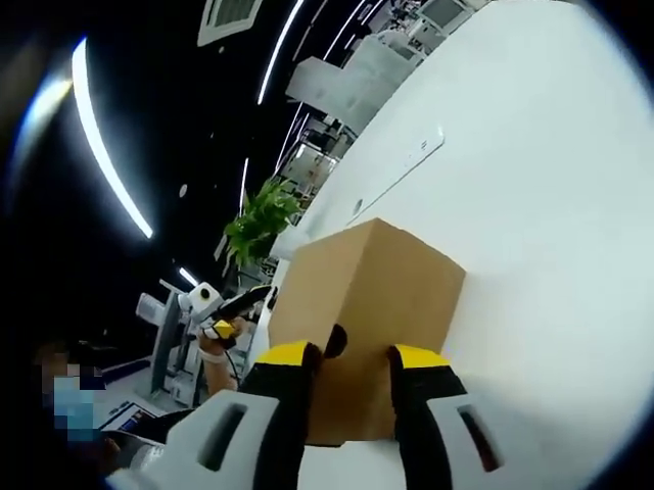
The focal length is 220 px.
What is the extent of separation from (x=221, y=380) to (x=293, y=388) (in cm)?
49.9

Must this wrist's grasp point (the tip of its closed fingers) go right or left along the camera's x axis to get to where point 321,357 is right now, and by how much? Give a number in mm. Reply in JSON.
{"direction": "left", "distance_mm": 22}

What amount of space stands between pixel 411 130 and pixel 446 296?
1.196 ft

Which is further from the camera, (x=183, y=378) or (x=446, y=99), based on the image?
(x=183, y=378)

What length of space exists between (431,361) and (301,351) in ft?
0.208

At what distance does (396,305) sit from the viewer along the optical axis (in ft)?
0.386

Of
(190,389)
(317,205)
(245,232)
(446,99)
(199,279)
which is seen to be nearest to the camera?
(446,99)

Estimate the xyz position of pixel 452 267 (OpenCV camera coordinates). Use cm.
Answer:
(7.8, 1.3, 13.9)

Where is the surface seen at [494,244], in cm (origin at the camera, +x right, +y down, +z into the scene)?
(11.7, -0.4, 13.8)

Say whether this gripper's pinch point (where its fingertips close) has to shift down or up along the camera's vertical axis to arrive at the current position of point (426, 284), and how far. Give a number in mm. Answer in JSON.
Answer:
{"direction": "up", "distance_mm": 33}

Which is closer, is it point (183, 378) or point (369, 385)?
point (369, 385)

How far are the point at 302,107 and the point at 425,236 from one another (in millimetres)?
6042

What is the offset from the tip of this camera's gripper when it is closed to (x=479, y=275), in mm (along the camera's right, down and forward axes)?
(94, -35, 14)

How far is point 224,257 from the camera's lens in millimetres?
5120

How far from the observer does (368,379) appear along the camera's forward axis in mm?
107

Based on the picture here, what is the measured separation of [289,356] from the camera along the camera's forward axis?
0.093m

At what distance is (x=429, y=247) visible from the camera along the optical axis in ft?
0.423

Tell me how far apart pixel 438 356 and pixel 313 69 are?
5733 mm

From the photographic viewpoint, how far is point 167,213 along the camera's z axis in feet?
8.007

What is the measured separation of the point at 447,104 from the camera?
0.271m

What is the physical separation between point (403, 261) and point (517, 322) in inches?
3.46

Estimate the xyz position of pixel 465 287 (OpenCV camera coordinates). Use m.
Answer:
(0.097, 0.031, 0.150)

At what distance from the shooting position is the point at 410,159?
12.92 inches

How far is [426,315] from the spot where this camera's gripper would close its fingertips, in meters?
0.045

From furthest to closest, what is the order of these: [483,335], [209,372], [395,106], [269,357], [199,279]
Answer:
[199,279] > [395,106] > [209,372] > [483,335] > [269,357]

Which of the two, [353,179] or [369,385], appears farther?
[353,179]

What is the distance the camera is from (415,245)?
124mm
